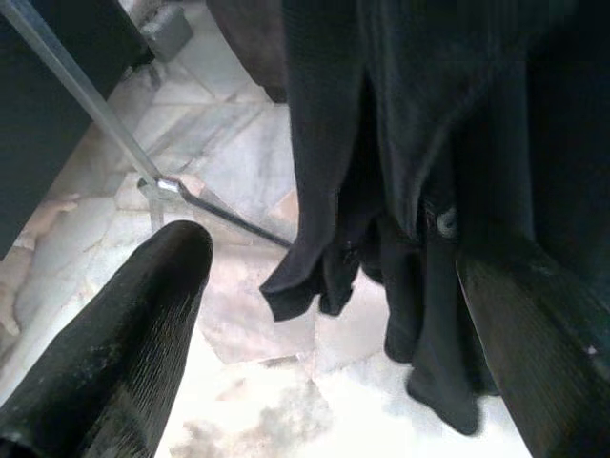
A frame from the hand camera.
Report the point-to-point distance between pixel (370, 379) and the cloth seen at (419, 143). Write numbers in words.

Sixty-seven centimetres.

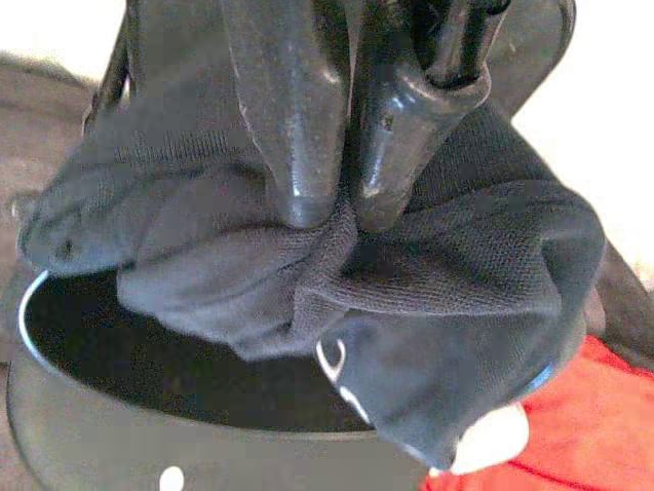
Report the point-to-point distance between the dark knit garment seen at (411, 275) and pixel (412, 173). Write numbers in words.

Three centimetres.

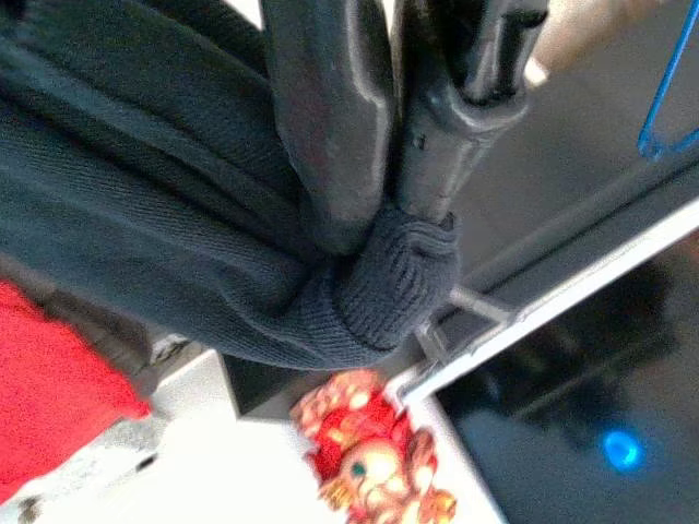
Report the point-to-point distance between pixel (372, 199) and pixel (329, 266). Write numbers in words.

Two centimetres.

